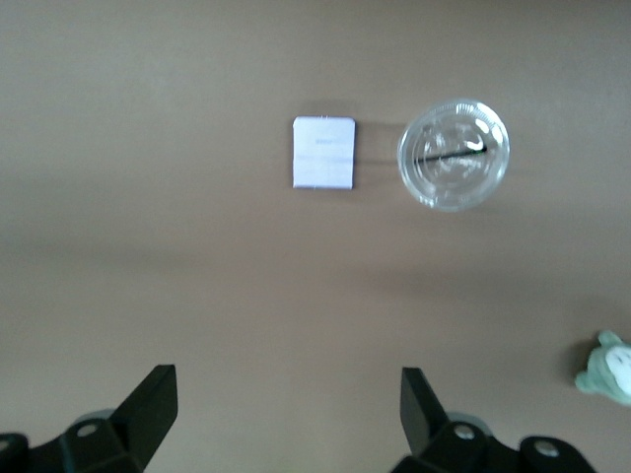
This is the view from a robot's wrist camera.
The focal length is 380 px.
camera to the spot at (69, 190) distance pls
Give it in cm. It's roughly 50.9 centimetres from the lens.
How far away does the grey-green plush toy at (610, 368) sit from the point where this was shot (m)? Approximately 0.491 metres.
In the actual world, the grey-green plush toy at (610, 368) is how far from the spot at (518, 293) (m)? roughly 0.143 metres
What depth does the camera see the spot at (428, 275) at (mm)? It's about 523 millimetres away.
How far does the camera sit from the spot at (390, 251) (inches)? Close to 20.3 inches.
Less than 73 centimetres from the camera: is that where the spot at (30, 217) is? yes
